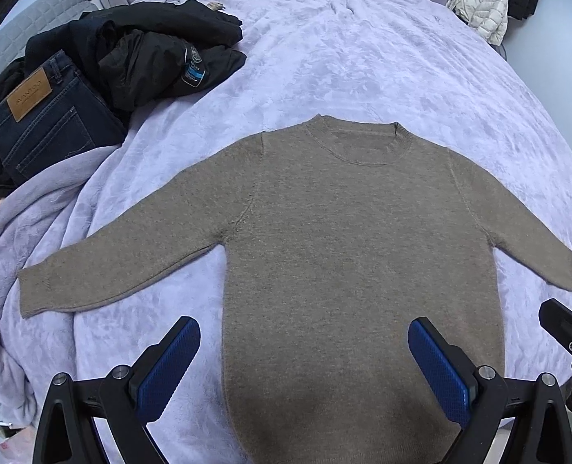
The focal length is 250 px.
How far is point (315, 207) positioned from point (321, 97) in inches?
8.97

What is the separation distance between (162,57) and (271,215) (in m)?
0.340

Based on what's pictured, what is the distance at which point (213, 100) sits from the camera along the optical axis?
1.377 feet

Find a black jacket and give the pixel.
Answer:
(154, 49)

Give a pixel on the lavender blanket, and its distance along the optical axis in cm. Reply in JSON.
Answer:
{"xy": [363, 49], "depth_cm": 48.1}

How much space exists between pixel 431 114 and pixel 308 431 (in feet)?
1.868

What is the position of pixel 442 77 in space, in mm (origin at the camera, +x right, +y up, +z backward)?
(379, 394, -449)

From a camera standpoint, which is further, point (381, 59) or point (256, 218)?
point (381, 59)

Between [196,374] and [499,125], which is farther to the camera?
[499,125]

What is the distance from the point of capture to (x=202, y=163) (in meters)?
0.363

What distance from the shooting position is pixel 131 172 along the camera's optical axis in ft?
1.217

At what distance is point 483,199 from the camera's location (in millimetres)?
332

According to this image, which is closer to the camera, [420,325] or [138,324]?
[420,325]

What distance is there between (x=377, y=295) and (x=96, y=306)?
39.3 centimetres

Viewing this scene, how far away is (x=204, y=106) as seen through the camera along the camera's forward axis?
16.39 inches

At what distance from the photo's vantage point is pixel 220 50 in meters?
0.396

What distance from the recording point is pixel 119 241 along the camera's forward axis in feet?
1.037

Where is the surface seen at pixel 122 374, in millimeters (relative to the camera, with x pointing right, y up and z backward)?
(-57, -48, -62)

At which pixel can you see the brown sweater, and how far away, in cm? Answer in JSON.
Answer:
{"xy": [354, 253], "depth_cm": 31.0}

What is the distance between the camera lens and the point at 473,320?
0.872ft
